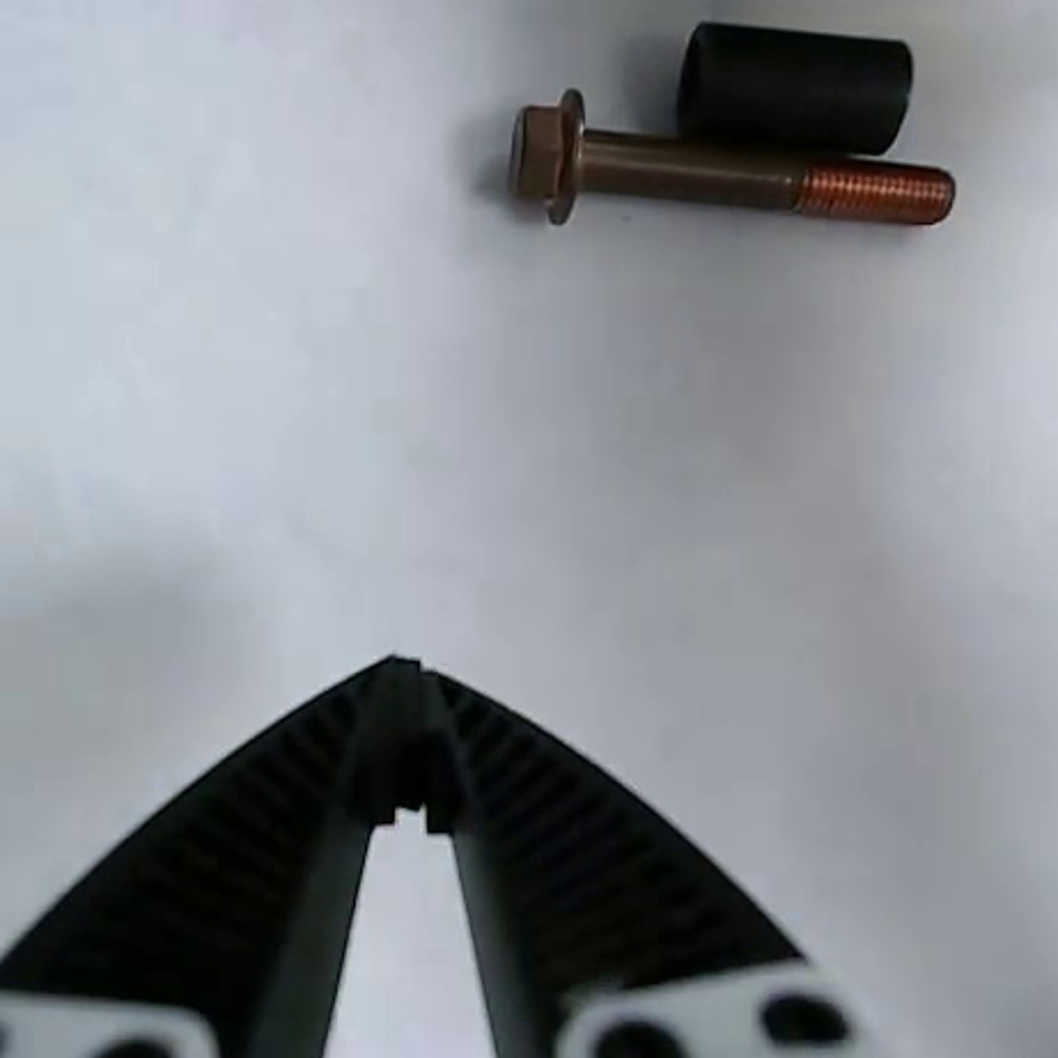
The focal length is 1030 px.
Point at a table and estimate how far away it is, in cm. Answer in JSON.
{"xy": [17, 340], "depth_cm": 16.8}
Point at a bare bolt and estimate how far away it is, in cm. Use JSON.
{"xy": [730, 175], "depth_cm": 16.7}
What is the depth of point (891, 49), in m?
0.166
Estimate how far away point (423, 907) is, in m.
0.167
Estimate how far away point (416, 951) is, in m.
0.166
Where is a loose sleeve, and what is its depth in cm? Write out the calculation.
Location: (795, 86)
Edge pixels: (681, 79), (907, 101)
Size in the image = sqrt((907 - 681)**2 + (101 - 79)**2) = 227 px
True size ~ 3.6 cm
Distance from the camera = focal length * true size / size in the image = 1030 * 3.6 / 227 = 16.3 cm
